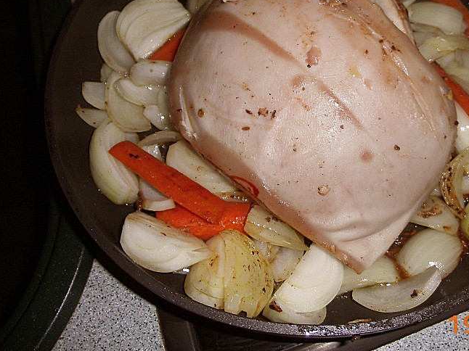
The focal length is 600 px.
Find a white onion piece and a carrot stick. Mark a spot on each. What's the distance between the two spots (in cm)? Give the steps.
White onion piece: pixel (399, 293), depth ≈ 30.5 cm
Carrot stick: pixel (170, 181), depth ≈ 32.0 cm
Offset in the image plane ≈ 13.1 cm
Depth offset = 32.0 − 30.5 = 1.5 cm
Total distance = √(offset in the image plane² + depth offset²) = √(13.1² + 1.5²) = 13.2 cm
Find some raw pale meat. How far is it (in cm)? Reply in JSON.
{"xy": [317, 103], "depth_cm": 27.5}
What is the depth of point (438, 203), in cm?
32.8
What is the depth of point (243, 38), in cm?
28.6
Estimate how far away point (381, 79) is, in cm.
28.0
